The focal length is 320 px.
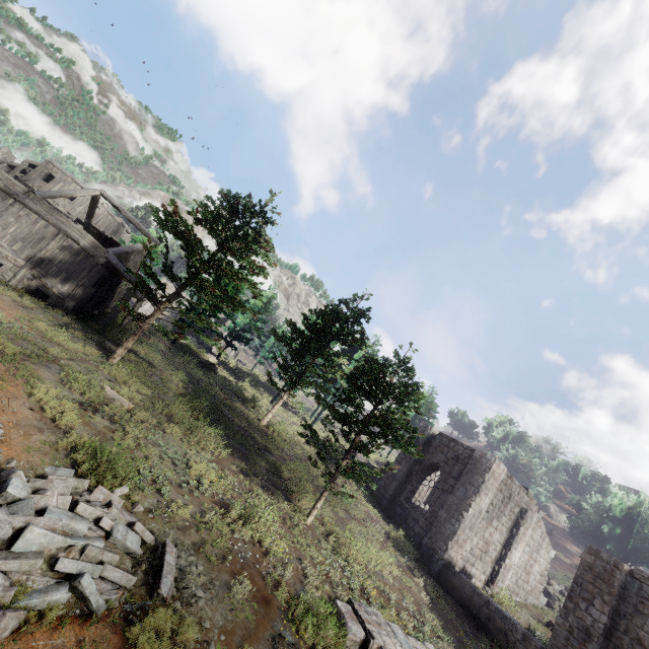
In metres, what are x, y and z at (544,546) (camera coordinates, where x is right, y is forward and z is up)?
(14.64, 21.64, -14.78)

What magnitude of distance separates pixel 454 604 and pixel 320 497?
348 inches

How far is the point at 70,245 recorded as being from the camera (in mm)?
17688

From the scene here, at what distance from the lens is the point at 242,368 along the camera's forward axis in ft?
150

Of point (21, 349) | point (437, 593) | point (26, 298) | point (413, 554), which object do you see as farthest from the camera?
point (413, 554)

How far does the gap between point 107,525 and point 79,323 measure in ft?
46.9

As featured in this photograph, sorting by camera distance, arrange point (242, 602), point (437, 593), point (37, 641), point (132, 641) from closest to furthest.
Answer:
point (37, 641) < point (132, 641) < point (242, 602) < point (437, 593)

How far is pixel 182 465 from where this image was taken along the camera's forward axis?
10234mm

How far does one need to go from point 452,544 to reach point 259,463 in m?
11.2

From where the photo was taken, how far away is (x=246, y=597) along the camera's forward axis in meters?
6.98

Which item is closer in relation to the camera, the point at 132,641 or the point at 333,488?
the point at 132,641

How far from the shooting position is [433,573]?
1644 cm

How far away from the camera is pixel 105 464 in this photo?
25.8ft

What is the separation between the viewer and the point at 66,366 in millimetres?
11156

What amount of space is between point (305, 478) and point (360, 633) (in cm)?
878

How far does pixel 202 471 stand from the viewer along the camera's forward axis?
1073 centimetres

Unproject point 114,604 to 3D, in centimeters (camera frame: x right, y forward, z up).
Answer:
(-341, 526, -454)

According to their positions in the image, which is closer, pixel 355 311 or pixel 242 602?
pixel 242 602

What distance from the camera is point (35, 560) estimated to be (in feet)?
16.1

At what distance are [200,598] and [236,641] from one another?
1000 mm

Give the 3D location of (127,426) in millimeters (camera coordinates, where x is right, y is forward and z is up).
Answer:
(-6130, 10086, -3168)

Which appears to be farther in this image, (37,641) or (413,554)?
(413,554)

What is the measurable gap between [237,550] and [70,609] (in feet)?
13.2
